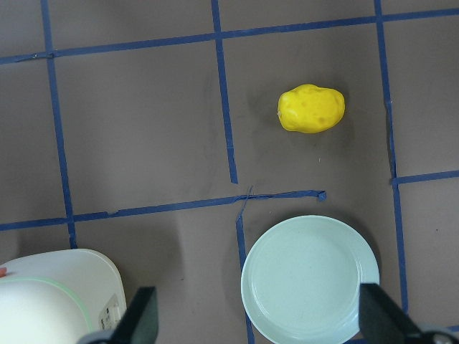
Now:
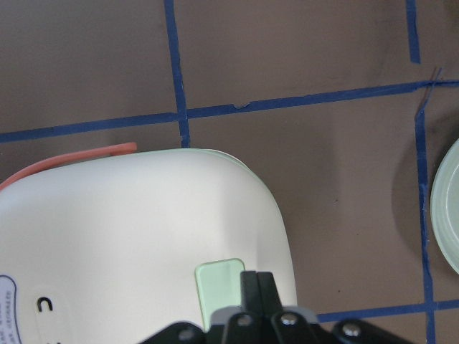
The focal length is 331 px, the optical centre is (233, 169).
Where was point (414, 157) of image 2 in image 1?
[236, 248]
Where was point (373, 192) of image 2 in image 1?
[208, 273]
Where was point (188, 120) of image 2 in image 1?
[74, 222]
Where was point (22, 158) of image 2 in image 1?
out of view
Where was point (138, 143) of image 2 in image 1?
[38, 239]
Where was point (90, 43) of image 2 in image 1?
[4, 169]
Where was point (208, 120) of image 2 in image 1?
[88, 222]
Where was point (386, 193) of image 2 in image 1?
[217, 273]
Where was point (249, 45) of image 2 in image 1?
[117, 171]
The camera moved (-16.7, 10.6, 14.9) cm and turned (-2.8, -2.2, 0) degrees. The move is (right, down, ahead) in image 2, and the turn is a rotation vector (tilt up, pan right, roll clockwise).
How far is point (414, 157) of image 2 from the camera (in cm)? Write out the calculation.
In image 1: (236, 248)
Lens distortion: small
Without the rotation = (236, 248) rotated by (2.8, 2.2, 0) degrees = (249, 231)
Parallax in x = 249 − 414 = -165 px
Pixels from centre = 249 − 233 = 16 px
Depth = (focal length × move right − pixels from centre × move ahead) / parallax = (331 × (-16.7) − 16 × 14.9) / (-165) = (-5527.7 − 238.4) / (-165) = -5766.1 / (-165) = 34.9 cm
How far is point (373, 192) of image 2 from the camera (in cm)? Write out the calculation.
In image 1: (208, 273)
Lens distortion: small
Without the rotation = (208, 273) rotated by (2.8, 2.2, 0) degrees = (221, 255)
Parallax in x = 221 − 373 = -152 px
Pixels from centre = 221 − 233 = -12 px
Depth = (focal length × move right − pixels from centre × move ahead) / parallax = (331 × (-16.7) − (-12) × 14.9) / (-152) = (-5527.7 − (-178.8)) / (-152) = -5348.9 / (-152) = 35.2 cm
